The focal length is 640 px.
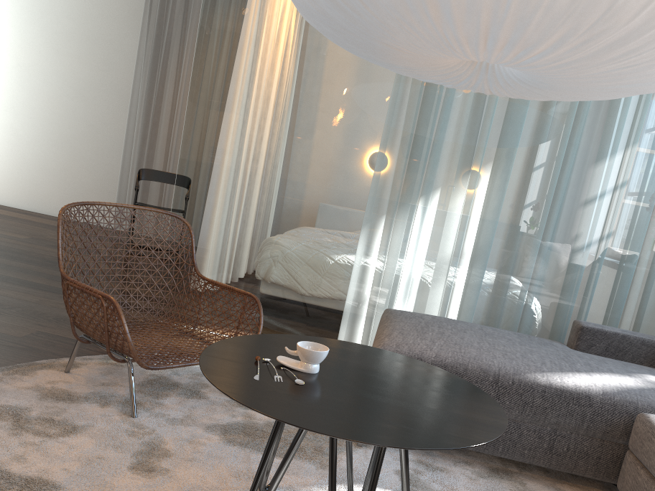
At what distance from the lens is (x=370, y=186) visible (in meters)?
3.50

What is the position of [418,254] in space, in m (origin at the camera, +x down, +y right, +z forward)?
(0.05, 0.50, 3.49)

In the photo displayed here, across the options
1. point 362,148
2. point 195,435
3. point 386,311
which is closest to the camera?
point 195,435

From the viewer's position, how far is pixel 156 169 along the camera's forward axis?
6.72m

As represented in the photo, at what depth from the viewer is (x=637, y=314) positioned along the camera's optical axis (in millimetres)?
3352

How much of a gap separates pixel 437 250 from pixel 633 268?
3.35ft

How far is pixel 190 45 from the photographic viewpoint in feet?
21.5

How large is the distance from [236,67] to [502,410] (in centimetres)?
252

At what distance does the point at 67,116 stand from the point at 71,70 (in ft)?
1.61

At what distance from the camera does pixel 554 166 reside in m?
3.36

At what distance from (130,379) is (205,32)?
2.06 m

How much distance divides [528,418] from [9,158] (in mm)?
6811

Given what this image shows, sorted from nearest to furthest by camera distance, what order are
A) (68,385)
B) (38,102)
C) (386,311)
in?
(68,385) → (386,311) → (38,102)

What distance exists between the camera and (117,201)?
683cm

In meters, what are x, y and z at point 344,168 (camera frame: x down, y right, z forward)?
(-0.42, 0.09, 3.51)

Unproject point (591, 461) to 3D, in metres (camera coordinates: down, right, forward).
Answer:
(0.81, 0.99, 2.31)

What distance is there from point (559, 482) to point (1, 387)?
7.14 feet

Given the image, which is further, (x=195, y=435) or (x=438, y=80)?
(x=438, y=80)

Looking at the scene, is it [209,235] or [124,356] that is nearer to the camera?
[124,356]

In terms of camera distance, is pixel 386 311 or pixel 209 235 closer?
pixel 386 311

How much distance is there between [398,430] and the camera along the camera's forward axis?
4.65 feet

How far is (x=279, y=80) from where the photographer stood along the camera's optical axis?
3523 millimetres

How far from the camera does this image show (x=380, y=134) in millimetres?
3469
